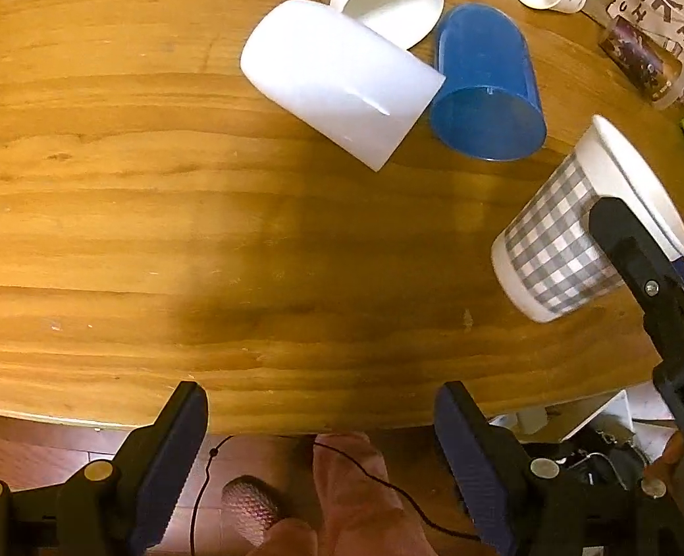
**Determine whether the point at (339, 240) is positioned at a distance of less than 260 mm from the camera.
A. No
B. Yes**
B

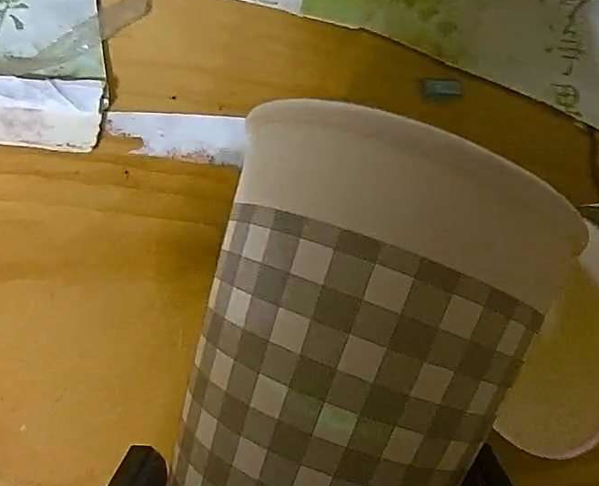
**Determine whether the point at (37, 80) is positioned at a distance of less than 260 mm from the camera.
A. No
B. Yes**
B

